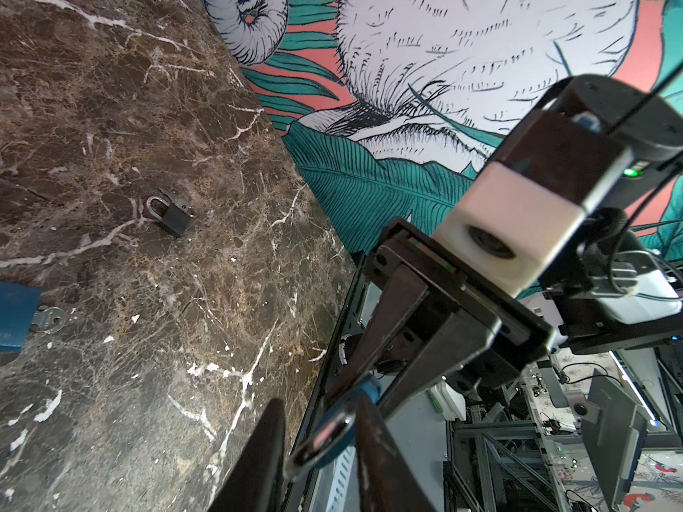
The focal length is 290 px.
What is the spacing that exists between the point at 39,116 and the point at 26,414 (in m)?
0.25

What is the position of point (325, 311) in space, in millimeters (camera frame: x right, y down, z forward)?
(-35, 99, 558)

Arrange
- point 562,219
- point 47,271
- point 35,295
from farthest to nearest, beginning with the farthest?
1. point 47,271
2. point 35,295
3. point 562,219

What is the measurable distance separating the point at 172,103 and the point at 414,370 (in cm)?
45.6

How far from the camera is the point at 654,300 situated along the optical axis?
0.993 ft

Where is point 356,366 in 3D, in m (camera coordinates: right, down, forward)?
(0.007, 0.052, 0.149)

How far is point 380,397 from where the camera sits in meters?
0.14

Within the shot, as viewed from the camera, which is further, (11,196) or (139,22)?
(139,22)

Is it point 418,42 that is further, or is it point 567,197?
point 418,42

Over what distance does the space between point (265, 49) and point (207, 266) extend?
51.2cm

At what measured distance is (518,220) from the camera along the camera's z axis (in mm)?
94

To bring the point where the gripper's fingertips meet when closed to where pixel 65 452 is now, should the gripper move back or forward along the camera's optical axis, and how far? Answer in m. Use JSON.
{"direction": "forward", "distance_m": 0.108}

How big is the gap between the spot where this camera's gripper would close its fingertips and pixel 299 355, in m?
0.38

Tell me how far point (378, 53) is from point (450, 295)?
57.8 centimetres

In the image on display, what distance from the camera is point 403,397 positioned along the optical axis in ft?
0.47

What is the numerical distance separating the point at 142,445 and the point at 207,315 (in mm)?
130

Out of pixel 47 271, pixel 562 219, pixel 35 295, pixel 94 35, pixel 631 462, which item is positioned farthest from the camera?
pixel 631 462

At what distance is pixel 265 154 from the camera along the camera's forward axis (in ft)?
1.81

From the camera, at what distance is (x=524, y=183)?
3.76 inches

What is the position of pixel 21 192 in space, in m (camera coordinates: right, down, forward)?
(-0.276, -0.051, 0.221)

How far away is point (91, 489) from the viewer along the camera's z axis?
210mm

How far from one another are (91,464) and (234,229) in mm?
285

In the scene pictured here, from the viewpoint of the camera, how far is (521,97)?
0.56 m

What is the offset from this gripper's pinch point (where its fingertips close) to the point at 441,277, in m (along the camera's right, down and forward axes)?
(0.063, -0.038, 0.068)

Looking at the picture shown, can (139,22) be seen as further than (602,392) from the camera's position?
No

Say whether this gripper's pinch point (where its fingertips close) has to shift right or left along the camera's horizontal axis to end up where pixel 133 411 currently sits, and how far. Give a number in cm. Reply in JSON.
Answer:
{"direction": "left", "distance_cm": 17.9}

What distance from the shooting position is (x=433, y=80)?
1.890 feet
